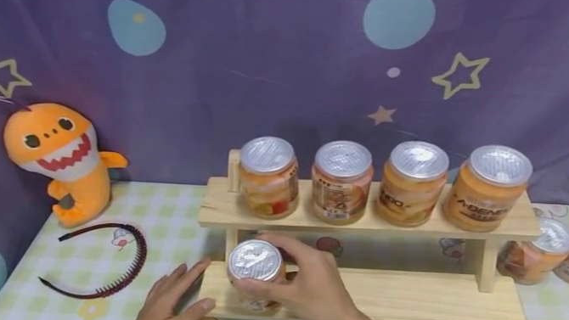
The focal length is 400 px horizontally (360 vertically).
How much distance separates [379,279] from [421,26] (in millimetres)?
333

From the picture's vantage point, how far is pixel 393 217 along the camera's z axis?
17.64 inches

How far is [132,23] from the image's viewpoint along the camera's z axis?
48.1cm

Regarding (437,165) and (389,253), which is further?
(389,253)

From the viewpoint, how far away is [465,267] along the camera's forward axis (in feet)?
1.80

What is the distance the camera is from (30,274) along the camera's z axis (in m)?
0.58

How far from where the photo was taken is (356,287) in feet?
1.64

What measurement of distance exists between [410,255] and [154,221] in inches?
15.96

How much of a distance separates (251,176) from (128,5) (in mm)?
254

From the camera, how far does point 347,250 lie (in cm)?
59.2

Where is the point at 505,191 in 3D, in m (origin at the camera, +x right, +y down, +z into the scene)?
(0.218, 0.035, 0.399)

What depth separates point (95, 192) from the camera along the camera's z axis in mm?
642

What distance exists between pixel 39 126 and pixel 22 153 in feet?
0.16

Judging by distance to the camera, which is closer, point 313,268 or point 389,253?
point 313,268

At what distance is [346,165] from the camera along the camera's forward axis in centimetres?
41.6

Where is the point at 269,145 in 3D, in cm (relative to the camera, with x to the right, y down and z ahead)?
(-1.5, -1.6, 43.6)

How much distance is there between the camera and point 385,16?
1.490ft

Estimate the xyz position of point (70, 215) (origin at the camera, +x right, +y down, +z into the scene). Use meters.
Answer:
(-0.339, 0.099, 0.629)

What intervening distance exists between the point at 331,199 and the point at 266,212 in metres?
0.08

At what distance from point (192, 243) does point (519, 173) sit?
1.463 ft
